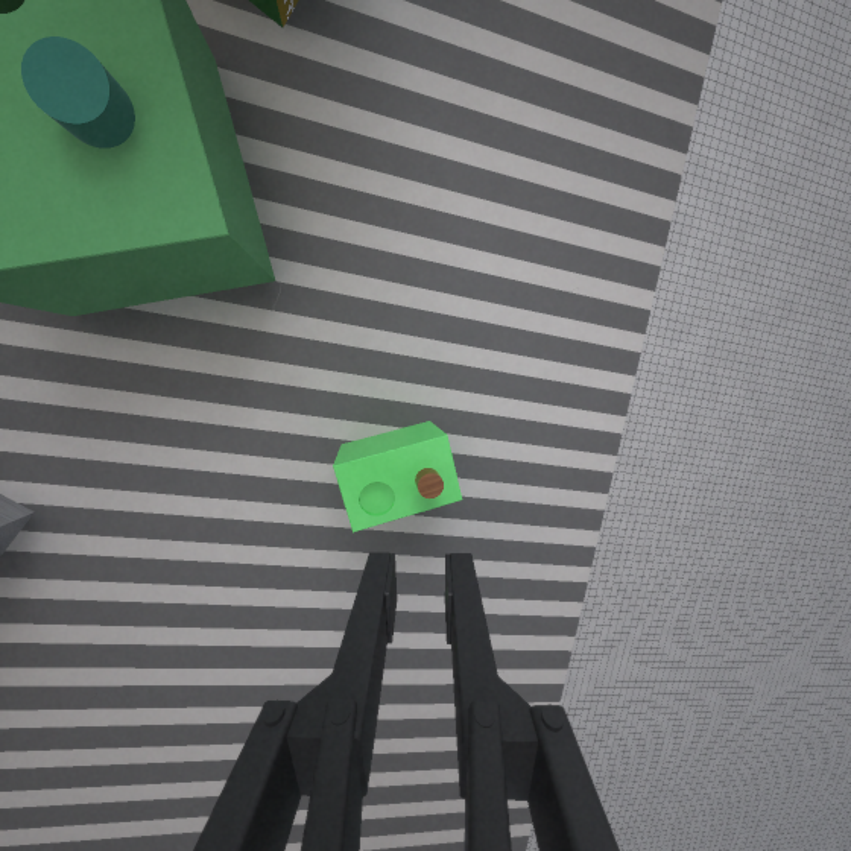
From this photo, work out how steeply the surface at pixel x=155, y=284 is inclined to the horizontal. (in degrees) approx. 90°
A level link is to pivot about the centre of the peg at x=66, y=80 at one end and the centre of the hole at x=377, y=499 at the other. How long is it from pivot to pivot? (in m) approx. 0.196 metres
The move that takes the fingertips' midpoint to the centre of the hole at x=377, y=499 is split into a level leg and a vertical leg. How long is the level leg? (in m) approx. 0.018 metres
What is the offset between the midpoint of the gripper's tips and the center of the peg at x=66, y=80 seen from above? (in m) approx. 0.213 metres
